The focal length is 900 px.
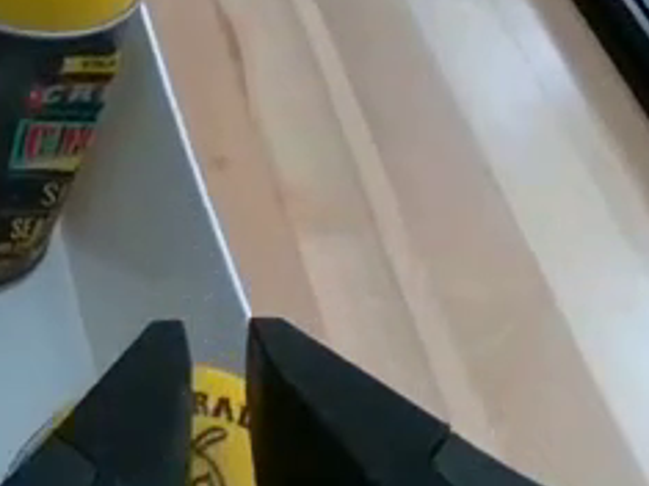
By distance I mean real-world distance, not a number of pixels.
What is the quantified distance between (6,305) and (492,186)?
0.651 ft

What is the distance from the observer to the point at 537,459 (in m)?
0.30

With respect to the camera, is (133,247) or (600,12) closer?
(133,247)

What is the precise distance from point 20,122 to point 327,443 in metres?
0.14

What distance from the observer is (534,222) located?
36.2cm

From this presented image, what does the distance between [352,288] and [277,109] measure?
0.254 feet

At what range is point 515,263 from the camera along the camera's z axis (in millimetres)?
344

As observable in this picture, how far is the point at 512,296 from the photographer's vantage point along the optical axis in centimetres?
33.3

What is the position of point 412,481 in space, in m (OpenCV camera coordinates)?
(0.006, 0.018, 0.070)

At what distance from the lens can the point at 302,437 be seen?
83mm

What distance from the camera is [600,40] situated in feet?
1.50

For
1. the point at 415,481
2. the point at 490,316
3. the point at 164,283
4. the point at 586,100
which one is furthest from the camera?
the point at 586,100

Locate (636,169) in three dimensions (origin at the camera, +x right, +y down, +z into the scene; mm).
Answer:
(125, -31, 407)

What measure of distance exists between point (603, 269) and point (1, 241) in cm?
23.0

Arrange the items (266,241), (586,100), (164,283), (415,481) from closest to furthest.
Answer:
1. (415,481)
2. (164,283)
3. (266,241)
4. (586,100)

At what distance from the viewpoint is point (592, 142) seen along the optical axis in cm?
40.7

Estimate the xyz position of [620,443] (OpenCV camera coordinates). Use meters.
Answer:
(0.091, 0.063, 0.316)

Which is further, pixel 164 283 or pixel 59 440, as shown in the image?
pixel 164 283

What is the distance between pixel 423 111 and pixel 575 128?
7.4 cm

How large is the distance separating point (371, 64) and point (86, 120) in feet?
0.65

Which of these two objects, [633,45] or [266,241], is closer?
[266,241]

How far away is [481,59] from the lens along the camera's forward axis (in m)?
0.41

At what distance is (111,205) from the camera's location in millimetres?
226
